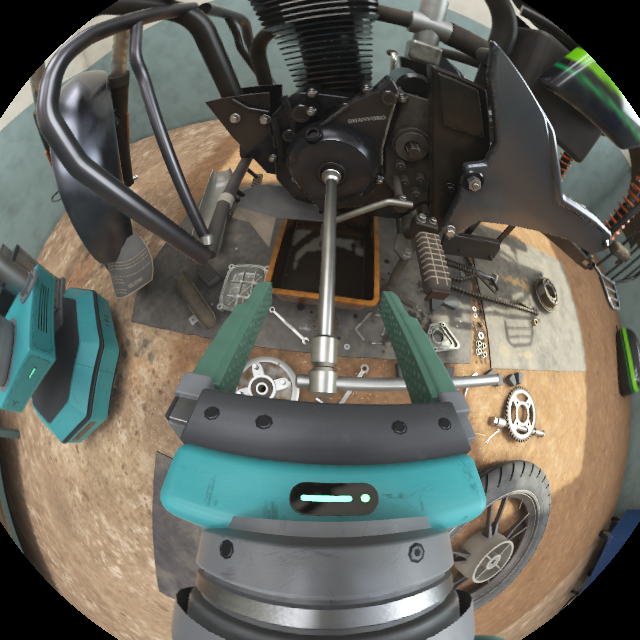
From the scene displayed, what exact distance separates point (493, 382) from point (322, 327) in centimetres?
18.5

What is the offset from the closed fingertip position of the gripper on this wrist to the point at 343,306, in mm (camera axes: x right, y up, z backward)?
(50, 14, -361)

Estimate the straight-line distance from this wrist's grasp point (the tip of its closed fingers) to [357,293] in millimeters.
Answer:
393

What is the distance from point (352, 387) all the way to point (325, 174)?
0.27m

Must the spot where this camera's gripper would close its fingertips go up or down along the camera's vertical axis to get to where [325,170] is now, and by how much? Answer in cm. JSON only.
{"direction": "up", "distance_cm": 18.4}

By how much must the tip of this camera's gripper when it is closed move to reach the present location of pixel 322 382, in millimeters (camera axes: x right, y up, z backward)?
(-3, -66, -3)

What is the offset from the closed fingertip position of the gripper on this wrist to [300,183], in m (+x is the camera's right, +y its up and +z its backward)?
(-0.034, 0.183, -0.126)

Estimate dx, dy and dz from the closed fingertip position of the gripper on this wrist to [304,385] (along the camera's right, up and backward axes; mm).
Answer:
(-17, -70, -9)

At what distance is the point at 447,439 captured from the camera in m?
0.05

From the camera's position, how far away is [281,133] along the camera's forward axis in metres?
0.27

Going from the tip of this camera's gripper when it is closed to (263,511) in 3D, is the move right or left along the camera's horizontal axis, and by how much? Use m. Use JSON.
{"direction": "left", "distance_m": 0.017}

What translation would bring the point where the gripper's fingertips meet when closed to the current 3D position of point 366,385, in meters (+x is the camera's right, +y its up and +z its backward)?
(0.033, -0.071, -0.010)

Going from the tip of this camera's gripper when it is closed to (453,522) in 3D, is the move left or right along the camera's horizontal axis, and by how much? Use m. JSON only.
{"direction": "right", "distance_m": 0.026}

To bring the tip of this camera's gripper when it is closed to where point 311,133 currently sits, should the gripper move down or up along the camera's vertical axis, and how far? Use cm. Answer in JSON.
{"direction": "up", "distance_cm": 22.3}

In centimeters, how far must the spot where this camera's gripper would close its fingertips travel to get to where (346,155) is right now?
21.0

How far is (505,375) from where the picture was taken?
0.51 meters

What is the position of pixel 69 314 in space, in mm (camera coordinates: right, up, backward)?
(-691, 15, -352)

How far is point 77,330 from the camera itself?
1.116 feet

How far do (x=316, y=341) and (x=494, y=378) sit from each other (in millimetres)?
186

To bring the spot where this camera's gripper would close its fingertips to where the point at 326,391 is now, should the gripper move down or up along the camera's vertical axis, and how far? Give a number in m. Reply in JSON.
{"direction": "down", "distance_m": 0.072}
